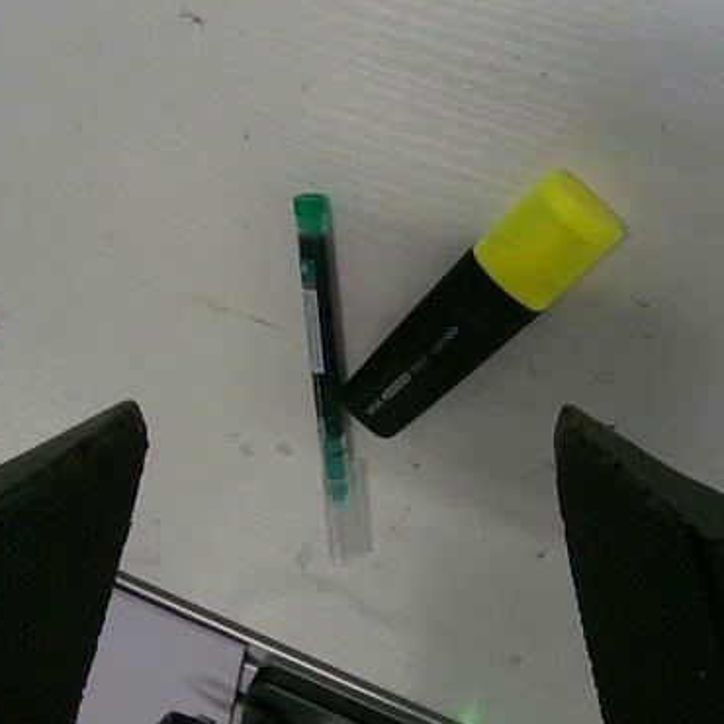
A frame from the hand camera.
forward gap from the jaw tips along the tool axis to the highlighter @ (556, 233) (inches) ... 3
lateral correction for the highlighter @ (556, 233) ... right
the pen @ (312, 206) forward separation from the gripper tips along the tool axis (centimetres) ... 9
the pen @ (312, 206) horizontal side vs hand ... left
